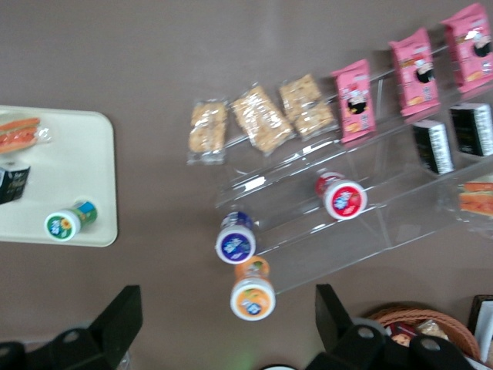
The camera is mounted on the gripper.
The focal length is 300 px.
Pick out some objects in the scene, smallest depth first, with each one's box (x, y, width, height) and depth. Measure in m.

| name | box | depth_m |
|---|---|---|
| orange labeled bottle | [230, 256, 46, 65] | 0.376 |
| red labeled bottle | [315, 172, 52, 48] | 0.411 |
| blue labeled bottle | [216, 211, 40, 53] | 0.425 |
| pink snack package | [441, 3, 52, 89] | 0.457 |
| pink snack package | [389, 28, 51, 88] | 0.465 |
| pink snack package | [331, 59, 45, 84] | 0.474 |
| packaged brown cracker | [279, 74, 58, 66] | 0.508 |
| packaged brown cracker | [232, 86, 61, 69] | 0.515 |
| packaged brown cracker | [187, 100, 40, 64] | 0.520 |
| white tray | [0, 106, 118, 141] | 0.568 |
| clear acrylic display shelf | [213, 46, 280, 247] | 0.588 |
| brown wicker basket | [369, 306, 111, 55] | 0.612 |

